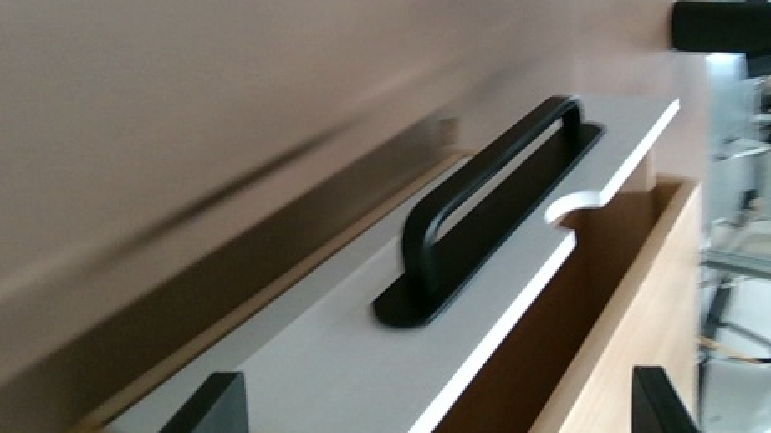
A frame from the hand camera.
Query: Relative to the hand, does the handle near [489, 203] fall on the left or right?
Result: Hmm, right.
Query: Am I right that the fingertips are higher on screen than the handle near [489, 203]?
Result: No.
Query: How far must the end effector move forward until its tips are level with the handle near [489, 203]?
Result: Still 16.3 cm.
